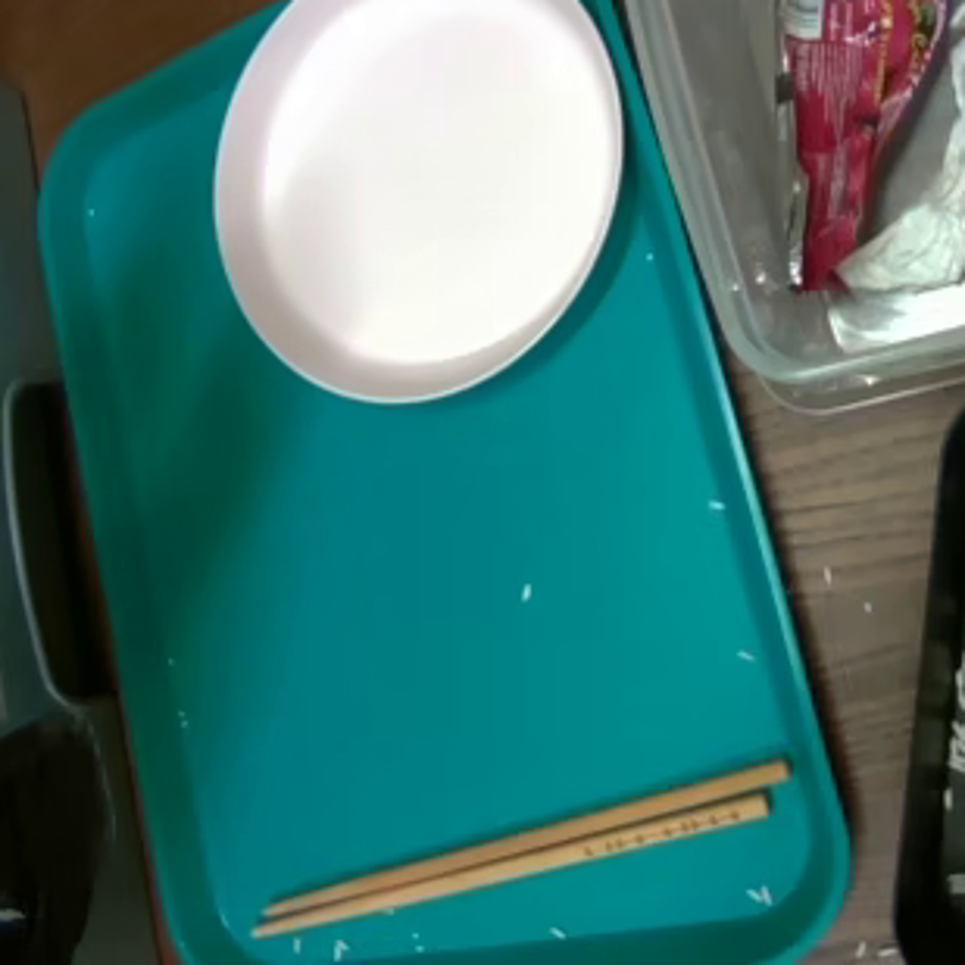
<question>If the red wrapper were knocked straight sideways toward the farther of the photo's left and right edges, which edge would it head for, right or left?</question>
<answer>left</answer>
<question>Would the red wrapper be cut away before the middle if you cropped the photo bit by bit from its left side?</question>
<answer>no</answer>
